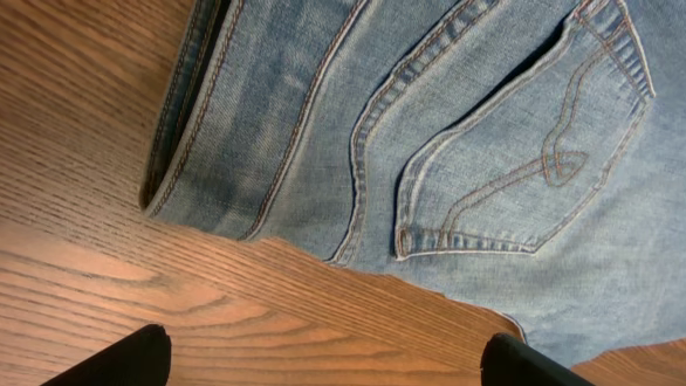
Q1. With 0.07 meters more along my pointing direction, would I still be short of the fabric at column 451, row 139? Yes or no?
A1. Yes

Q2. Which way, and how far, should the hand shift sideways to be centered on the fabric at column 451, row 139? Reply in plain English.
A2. In the left-right direction, the fabric at column 451, row 139 is displaced from the claw by 0.069 meters to the right.

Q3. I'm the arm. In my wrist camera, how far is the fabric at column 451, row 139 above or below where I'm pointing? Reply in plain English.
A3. In the wrist view, the vertical jog that puts the tool tip in line with the fabric at column 451, row 139 is 0.015 meters up.

